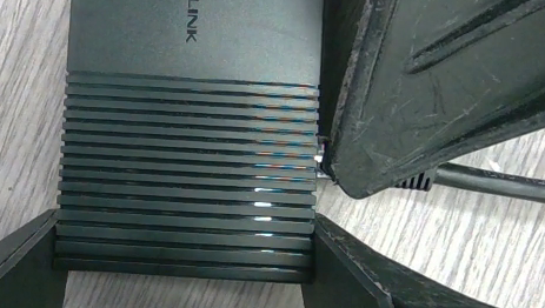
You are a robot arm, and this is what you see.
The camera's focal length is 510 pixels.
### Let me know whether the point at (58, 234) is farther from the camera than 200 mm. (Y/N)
N.

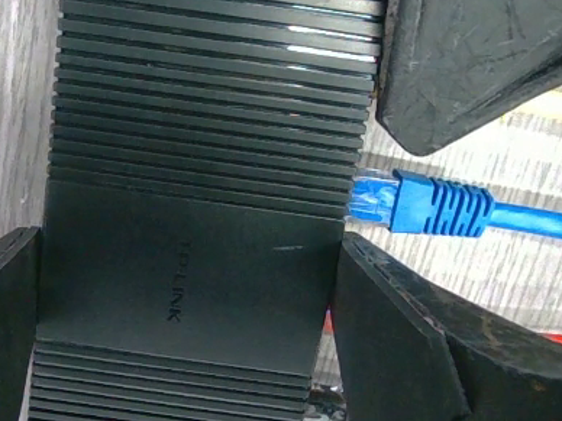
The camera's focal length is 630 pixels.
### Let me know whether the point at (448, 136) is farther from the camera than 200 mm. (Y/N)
N.

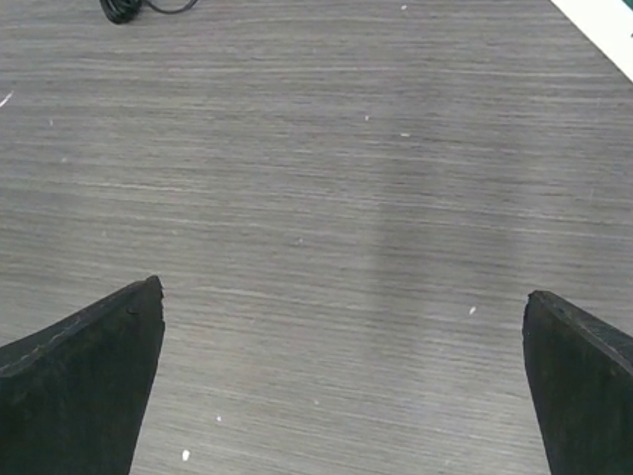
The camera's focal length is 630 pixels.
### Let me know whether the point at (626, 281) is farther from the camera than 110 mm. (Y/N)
Y.

